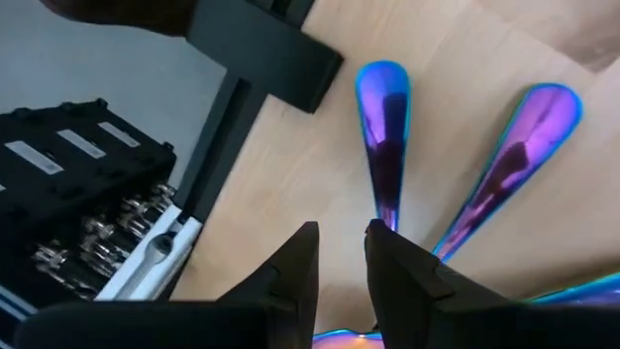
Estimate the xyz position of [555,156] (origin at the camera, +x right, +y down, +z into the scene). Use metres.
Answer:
(0.086, -0.006, 0.111)

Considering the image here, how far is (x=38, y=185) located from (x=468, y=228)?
286 millimetres

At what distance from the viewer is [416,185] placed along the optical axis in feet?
0.42

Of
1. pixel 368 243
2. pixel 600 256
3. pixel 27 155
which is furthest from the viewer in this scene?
pixel 27 155

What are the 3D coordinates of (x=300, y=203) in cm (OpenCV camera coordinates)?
(-0.4, 1.3, 14.4)

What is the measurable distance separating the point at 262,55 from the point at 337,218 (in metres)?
0.07

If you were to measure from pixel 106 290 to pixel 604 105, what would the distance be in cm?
20.6

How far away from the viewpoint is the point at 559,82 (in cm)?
10.3

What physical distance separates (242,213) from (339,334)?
0.08 meters

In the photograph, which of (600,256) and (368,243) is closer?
(368,243)

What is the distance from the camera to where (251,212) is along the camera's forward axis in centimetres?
15.2

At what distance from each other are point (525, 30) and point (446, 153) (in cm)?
4.6

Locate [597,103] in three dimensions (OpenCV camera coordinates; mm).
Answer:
(93, -23, 103)

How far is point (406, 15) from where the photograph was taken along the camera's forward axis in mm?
108

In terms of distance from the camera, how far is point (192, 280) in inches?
6.99

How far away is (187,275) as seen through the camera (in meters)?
0.18

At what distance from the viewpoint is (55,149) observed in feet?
0.88

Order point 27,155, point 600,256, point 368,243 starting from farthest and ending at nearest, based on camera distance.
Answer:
point 27,155
point 600,256
point 368,243

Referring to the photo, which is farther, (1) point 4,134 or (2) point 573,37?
(1) point 4,134

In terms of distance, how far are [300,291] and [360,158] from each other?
0.08 metres

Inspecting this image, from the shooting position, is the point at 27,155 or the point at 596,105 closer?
the point at 596,105

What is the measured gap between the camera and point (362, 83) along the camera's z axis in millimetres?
115

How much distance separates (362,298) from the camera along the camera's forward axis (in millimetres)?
152
